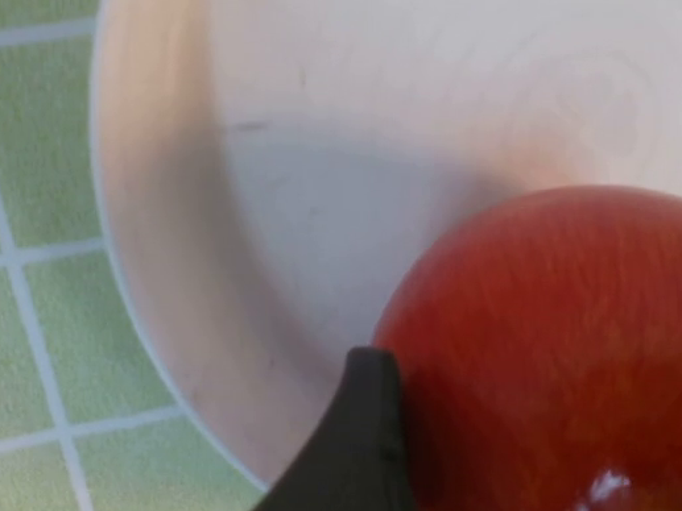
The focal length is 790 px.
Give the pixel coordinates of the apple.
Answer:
[586, 339]

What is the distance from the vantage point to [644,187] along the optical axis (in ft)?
0.55

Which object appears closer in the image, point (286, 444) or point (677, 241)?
point (677, 241)

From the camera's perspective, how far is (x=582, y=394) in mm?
93

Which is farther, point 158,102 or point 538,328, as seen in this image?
point 158,102

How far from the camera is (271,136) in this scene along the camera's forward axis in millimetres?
152

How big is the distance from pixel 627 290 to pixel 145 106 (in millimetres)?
92

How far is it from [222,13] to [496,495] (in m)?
0.10

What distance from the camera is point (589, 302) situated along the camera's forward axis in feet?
0.32

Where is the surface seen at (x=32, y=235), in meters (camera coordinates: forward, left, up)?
(0.152, 0.059, 0.004)

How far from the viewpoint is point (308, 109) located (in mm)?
151

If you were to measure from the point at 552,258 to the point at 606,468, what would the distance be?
26 millimetres

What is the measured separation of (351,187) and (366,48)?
27 mm

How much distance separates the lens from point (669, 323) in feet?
0.31

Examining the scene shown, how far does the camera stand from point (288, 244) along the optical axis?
0.16 m

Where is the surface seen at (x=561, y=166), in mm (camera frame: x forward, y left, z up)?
(163, -45, 18)

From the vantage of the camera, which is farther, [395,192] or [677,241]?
[395,192]

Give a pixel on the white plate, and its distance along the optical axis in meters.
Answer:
(388,74), 0.151 meters

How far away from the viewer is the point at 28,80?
0.14 metres
